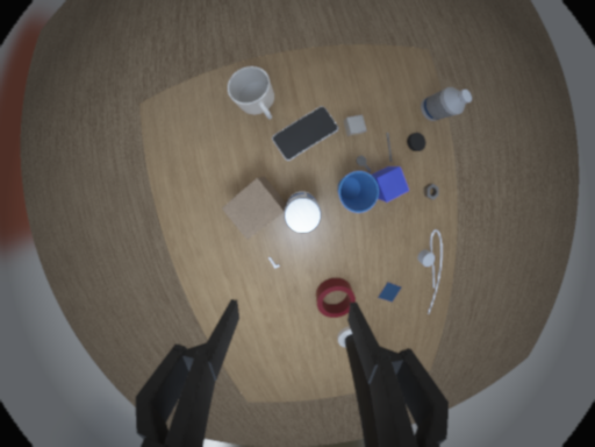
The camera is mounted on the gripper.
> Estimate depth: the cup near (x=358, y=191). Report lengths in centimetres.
51.0 centimetres
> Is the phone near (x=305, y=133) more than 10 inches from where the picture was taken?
Yes
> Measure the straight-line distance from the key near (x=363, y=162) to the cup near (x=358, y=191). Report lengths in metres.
0.073 metres
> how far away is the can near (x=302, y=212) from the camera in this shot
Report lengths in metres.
0.416 metres
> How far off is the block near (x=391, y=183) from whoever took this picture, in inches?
17.1 inches
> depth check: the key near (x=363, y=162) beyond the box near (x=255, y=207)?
Yes
